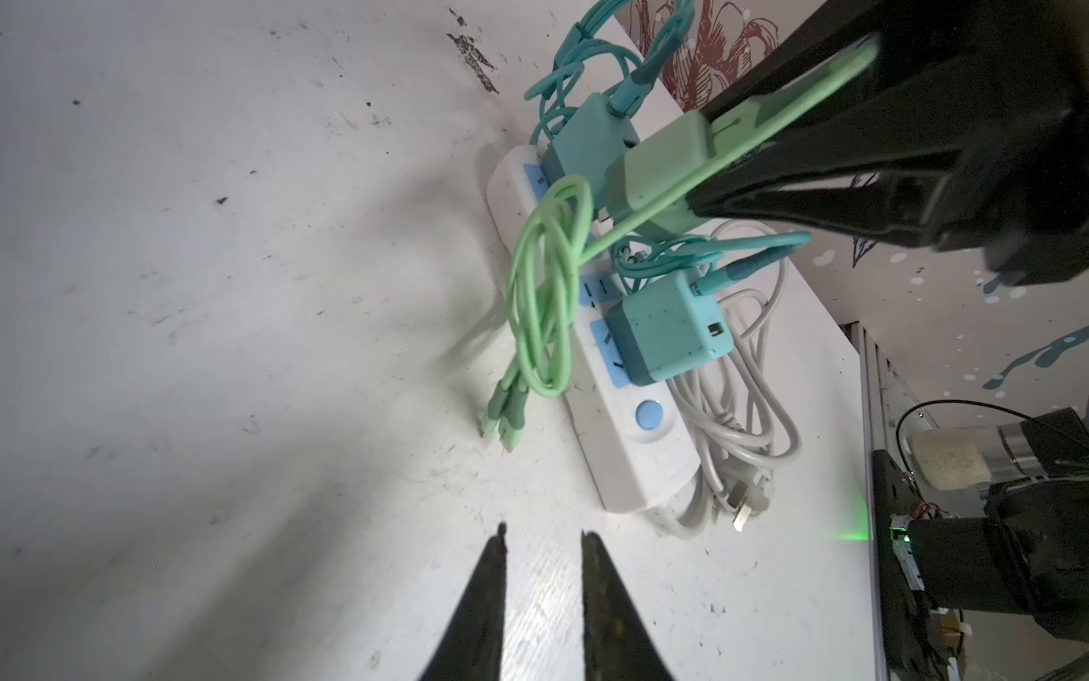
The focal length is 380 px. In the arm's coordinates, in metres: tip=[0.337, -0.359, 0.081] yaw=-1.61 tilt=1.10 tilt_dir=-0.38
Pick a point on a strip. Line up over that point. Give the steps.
Strip: at (625, 465)
Where the gripper would land: (447, 556)
Offset right in the image ≈ 0.071 m
Offset up in the image ≈ 0.034 m
Image right, in the arm's axes = (cos(yaw), sin(yaw)) = (cos(-1.61), sin(-1.61)) = (-0.039, -0.999)
Image up, in the arm's axes = (-sin(yaw), cos(yaw)) = (0.999, -0.039)
Move = offset right * image right + offset up * image up = 0.071 * (-0.039, -0.999) + 0.034 * (0.999, -0.039) = (0.031, -0.072) m
Target = tip + move = (0.337, -0.359) + (0.031, -0.072) = (0.368, -0.431) m
Length of the move = sqrt(0.031^2 + (-0.072)^2) = 0.078 m
Lined up before moving (within 0.02 m)? 0.078 >= 0.02, so no
